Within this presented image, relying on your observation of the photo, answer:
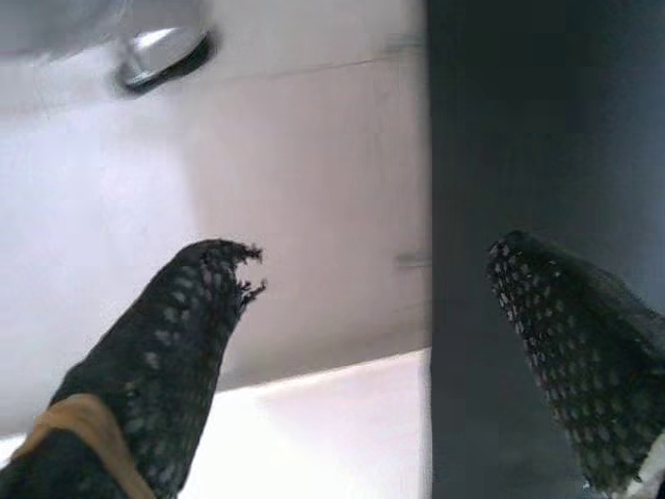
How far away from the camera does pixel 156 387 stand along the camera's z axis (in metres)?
0.064

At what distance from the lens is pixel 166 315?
67 mm

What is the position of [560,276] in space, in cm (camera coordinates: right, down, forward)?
(4.1, 0.6, 7.5)

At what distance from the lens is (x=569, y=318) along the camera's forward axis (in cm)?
7.1

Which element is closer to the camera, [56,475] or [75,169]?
[56,475]

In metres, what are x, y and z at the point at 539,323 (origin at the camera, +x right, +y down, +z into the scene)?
(0.039, 0.015, 0.078)

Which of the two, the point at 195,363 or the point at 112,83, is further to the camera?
the point at 112,83

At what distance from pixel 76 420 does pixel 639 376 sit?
0.081 meters

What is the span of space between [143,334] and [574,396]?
0.229 feet

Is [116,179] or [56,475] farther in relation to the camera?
[116,179]

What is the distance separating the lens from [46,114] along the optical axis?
0.690 meters

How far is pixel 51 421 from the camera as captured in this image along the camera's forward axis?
63 millimetres

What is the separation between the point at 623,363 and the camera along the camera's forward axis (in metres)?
0.061

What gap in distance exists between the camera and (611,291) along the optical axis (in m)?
0.071

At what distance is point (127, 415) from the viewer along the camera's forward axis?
6.3 centimetres

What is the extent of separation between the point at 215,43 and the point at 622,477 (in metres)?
0.793

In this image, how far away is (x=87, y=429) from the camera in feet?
0.202

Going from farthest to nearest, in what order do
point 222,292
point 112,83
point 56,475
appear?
point 112,83
point 222,292
point 56,475

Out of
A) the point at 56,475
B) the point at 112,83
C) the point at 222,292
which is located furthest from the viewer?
the point at 112,83

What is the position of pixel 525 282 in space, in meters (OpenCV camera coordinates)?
(0.038, 0.007, 0.083)

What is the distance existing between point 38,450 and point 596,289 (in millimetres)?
89

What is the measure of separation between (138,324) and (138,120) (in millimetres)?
761
